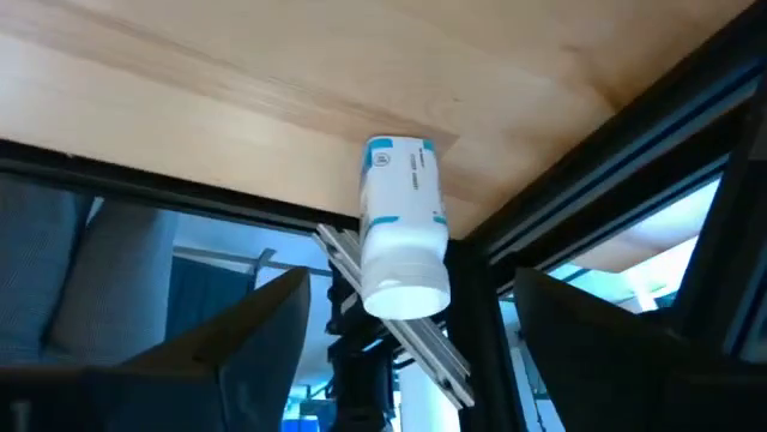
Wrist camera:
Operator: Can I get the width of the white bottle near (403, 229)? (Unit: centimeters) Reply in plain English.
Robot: In reality, the white bottle near (403, 229) is 3.9 centimeters wide.
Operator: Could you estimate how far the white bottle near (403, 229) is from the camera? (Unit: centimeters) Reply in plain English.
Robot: The range from the camera to the white bottle near (403, 229) is 16.9 centimeters.
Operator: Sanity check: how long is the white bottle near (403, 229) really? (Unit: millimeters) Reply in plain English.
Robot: End to end, the white bottle near (403, 229) spans about 90 millimeters.
